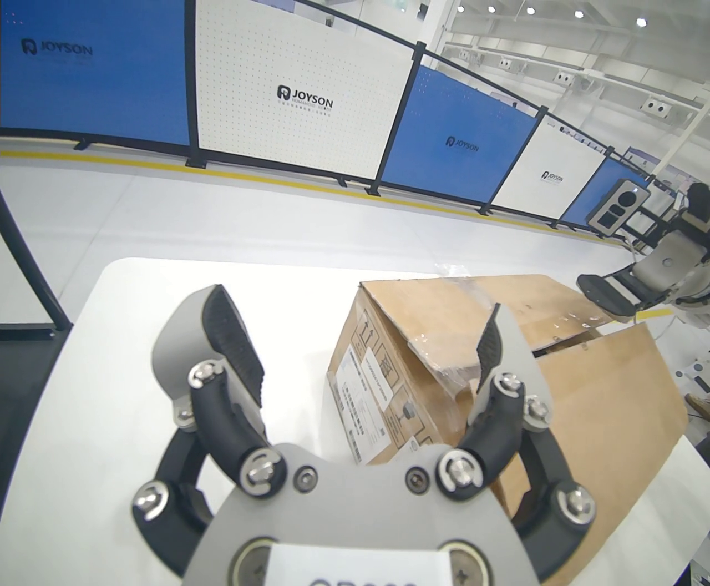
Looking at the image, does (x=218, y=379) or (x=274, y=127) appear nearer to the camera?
(x=218, y=379)

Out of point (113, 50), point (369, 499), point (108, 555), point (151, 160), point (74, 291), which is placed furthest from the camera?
point (151, 160)

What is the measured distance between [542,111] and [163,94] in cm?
327.0

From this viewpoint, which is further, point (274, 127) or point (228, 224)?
point (274, 127)

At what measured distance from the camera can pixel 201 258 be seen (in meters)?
1.31

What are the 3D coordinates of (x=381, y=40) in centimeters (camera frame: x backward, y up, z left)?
(-177.8, 178.9, -13.8)

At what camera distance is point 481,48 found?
17.643 feet

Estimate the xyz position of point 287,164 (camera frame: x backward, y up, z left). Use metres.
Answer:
(-2.222, 1.095, 0.629)

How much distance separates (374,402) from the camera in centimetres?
24.2

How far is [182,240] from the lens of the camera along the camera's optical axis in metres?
1.36

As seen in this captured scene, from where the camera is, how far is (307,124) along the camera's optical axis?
2037mm

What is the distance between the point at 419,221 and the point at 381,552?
256.9cm

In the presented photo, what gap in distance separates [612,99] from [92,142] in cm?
782.0

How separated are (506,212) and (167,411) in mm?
4035

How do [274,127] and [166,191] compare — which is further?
[274,127]

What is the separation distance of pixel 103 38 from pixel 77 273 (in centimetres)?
147.3

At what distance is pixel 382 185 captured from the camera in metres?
2.62

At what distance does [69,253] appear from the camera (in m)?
1.08

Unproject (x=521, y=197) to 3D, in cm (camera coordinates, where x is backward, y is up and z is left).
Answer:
(-323.4, 118.6, -197.8)

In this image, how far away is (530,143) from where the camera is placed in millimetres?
2730

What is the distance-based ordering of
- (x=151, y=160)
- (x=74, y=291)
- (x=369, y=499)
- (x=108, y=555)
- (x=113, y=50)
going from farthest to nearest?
(x=151, y=160), (x=113, y=50), (x=74, y=291), (x=108, y=555), (x=369, y=499)

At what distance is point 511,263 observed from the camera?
94.20 inches

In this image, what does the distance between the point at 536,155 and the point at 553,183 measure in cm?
62.6
